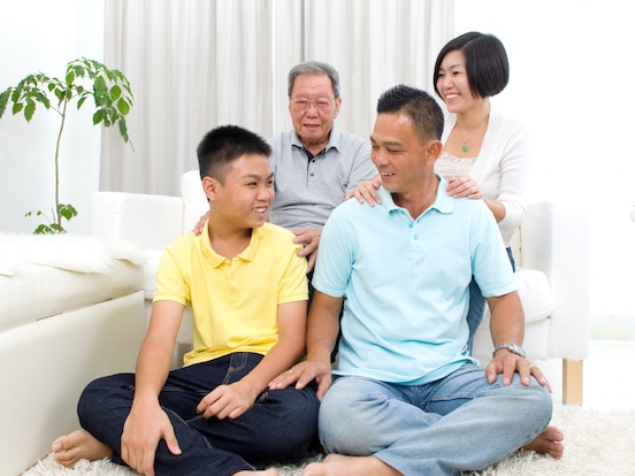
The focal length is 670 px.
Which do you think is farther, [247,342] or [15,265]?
[247,342]

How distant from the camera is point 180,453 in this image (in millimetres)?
1161

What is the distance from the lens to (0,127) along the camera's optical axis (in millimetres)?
3089

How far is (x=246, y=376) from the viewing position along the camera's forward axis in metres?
1.34

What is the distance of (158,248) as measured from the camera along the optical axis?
237 centimetres

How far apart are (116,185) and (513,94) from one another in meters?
2.11

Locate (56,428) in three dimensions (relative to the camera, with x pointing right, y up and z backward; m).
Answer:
(-0.55, -0.40, -1.39)

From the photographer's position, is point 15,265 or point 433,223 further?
point 433,223

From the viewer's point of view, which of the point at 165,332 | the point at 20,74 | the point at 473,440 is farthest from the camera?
the point at 20,74

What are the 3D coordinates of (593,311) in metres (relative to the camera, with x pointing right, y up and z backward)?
(1.36, -0.36, -3.33)

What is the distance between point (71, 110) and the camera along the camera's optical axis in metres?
3.67

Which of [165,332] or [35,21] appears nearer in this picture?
[165,332]

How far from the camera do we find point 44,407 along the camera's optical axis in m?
1.33

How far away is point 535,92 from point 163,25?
1.93 meters

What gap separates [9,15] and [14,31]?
8 cm

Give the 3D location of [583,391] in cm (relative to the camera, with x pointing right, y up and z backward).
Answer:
(88, -51, -221)

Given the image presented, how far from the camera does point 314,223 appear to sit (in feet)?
6.24

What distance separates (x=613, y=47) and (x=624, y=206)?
78 centimetres

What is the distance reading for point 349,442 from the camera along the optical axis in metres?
1.25

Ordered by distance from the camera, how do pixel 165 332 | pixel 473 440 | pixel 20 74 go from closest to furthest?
pixel 473 440 → pixel 165 332 → pixel 20 74

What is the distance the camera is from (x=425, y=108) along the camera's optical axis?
1.45m

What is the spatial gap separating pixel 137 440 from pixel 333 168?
101 centimetres

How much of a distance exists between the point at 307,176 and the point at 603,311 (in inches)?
81.7
